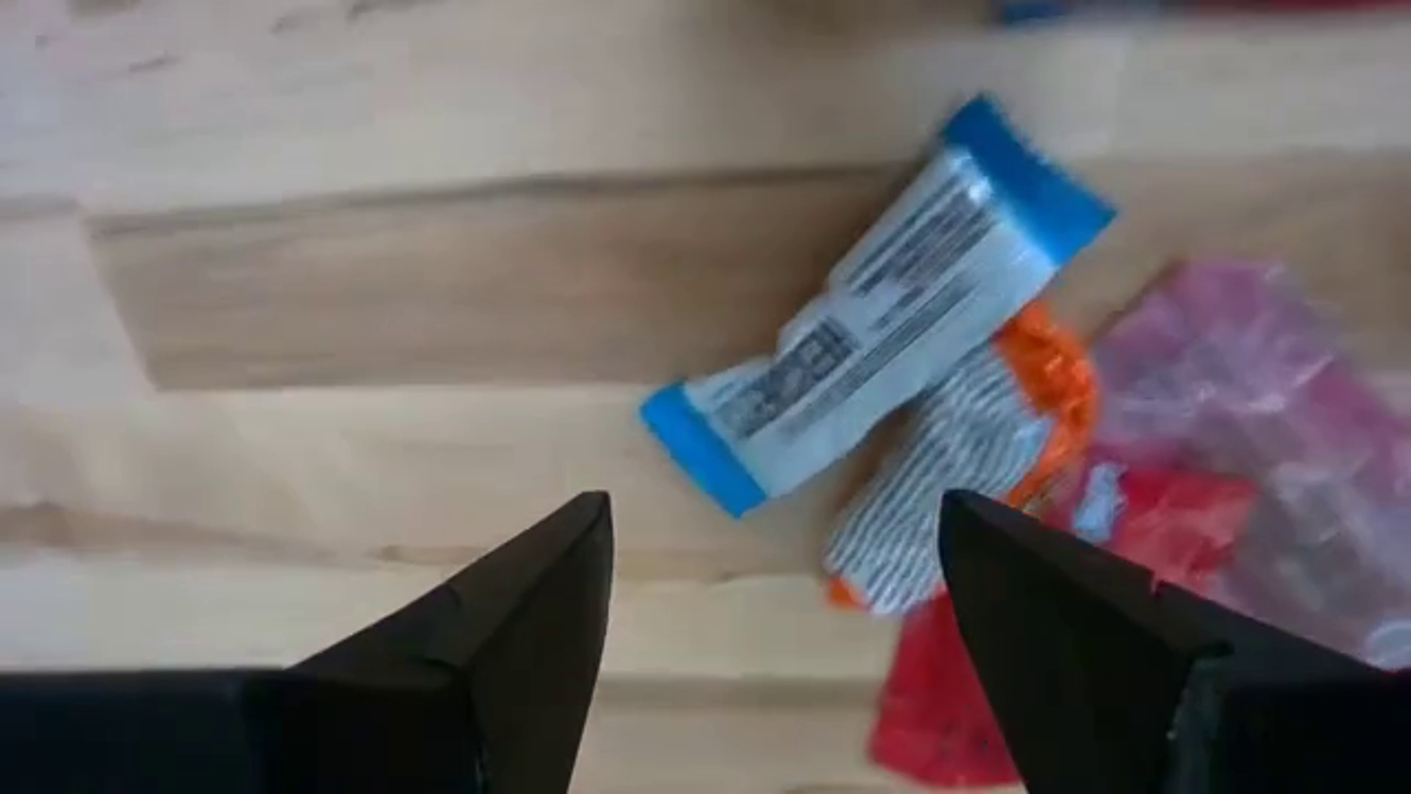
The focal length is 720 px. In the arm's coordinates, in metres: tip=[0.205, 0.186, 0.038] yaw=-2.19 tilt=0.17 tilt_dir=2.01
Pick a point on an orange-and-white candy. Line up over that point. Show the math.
Orange-and-white candy: pixel (962, 453)
Spot straight below the gripper: (790, 413)
Gap right in the picture ≈ 0.033 m
Gap up in the picture ≈ -0.006 m
Picture right, in the arm's axes = (cos(yaw), sin(yaw)) = (cos(-2.19), sin(-2.19)) = (-0.580, -0.814)
Picture up, in the arm's axes = (-sin(yaw), cos(yaw)) = (0.814, -0.580)
Move = gap right · picture right + gap up · picture up = 0.033 · (-0.580, -0.814) + (-0.006) · (0.814, -0.580) = (-0.024, -0.023) m
Target = tip + move = (0.205, 0.186) + (-0.024, -0.023) = (0.181, 0.163) m
Length of the move = √((-0.024)² + (-0.023)²) = 0.033 m
Lined up before moving (within 0.02 m)? 0.033 ≥ 0.02, so no
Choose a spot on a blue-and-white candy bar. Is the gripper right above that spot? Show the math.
Blue-and-white candy bar: pixel (878, 303)
Spot straight below the gripper: (790, 413)
Gap right in the picture ≈ 0.015 m
Gap up in the picture ≈ 0.023 m
Picture right, in the arm's axes = (cos(yaw), sin(yaw)) = (cos(-2.19), sin(-2.19)) = (-0.580, -0.814)
Picture up, in the arm's axes = (-sin(yaw), cos(yaw)) = (0.814, -0.580)
Move = gap right · picture right + gap up · picture up = 0.015 · (-0.580, -0.814) + 0.023 · (0.814, -0.580) = (0.010, -0.026) m
Target = tip + move = (0.205, 0.186) + (0.010, -0.026) = (0.215, 0.160) m
Length of the move = √(0.010² + (-0.026)²) = 0.028 m
Lined up (within 0.02 m)? 0.028 ≥ 0.02, so no
